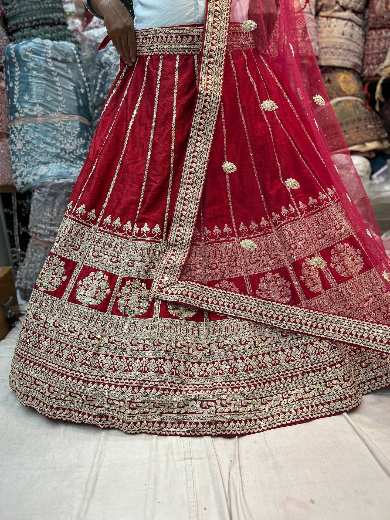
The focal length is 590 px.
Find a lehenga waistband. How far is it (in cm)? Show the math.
Position in the image: (186, 40)
Endpoints: (136, 42), (253, 38)
Apparent size = √((253 − 136)² + (42 − 38)²) = 117 px
Physical size ≈ 34.0 cm
Depth = focal length × physical size / apparent size = 590 × 34.0 / 117 = 171.5 cm
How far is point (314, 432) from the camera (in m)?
1.504
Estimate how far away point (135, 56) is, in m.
1.767
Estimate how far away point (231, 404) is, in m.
1.547
